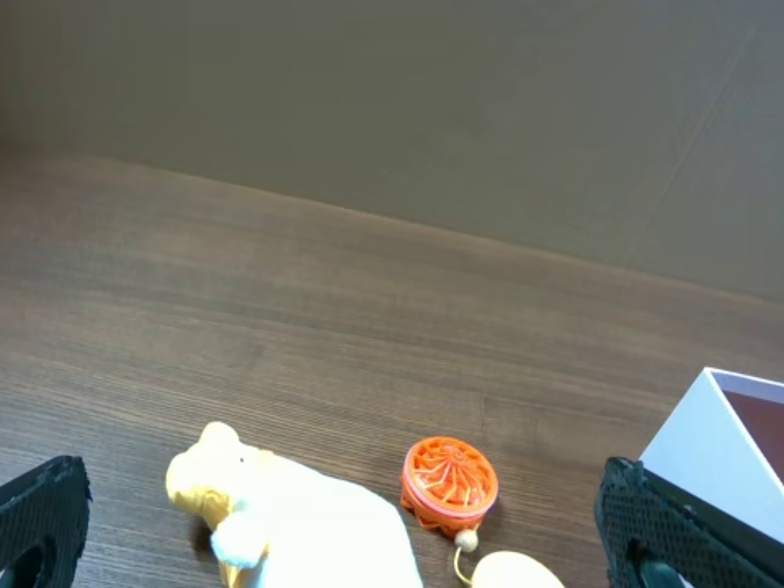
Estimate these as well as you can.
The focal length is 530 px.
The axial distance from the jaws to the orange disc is 0.146m.
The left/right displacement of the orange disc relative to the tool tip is 0.056m to the right.
